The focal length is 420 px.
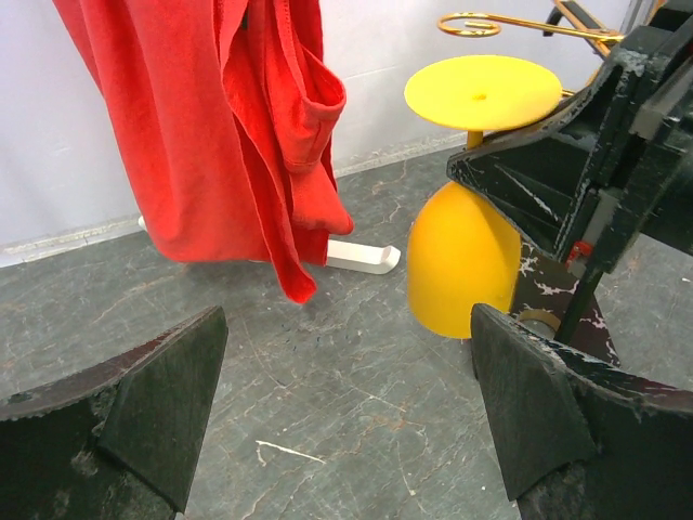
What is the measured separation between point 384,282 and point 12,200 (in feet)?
1.639

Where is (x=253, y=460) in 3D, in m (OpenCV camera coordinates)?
(-0.090, 0.183, 0.382)

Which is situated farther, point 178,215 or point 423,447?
point 178,215

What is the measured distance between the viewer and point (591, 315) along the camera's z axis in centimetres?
44.8

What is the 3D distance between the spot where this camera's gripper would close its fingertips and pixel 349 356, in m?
0.315

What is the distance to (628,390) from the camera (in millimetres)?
74

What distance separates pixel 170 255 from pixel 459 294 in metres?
0.338

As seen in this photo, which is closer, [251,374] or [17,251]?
[251,374]

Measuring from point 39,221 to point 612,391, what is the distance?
70.3cm

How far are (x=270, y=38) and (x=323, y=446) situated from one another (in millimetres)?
335

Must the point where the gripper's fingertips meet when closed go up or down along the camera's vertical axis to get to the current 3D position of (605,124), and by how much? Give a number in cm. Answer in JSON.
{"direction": "up", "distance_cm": 6.7}

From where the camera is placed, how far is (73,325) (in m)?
0.504

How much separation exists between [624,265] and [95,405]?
588mm

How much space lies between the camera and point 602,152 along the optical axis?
0.153 m

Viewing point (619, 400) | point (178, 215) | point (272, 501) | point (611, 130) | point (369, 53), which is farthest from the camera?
point (369, 53)

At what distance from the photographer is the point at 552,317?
0.449 m

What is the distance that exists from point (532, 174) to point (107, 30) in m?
0.334

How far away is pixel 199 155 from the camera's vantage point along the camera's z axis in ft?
1.190

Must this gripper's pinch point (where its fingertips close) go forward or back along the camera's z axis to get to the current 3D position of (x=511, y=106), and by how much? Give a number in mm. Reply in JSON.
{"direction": "forward", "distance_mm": 50}

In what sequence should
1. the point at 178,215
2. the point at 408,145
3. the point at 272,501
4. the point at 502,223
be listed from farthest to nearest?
1. the point at 408,145
2. the point at 178,215
3. the point at 272,501
4. the point at 502,223

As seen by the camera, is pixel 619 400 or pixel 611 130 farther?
pixel 611 130

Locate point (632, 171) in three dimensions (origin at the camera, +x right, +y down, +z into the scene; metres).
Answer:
(0.105, -0.033, 0.158)

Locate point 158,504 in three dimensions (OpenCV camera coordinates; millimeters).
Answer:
(-45, 57, 97)

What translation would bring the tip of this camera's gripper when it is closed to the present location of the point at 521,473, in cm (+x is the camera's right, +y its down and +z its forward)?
(4.4, 3.4, -4.5)

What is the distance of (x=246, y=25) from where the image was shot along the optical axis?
0.247 meters

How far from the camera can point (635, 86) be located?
13.3 cm

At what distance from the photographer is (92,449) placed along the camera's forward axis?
0.073 metres
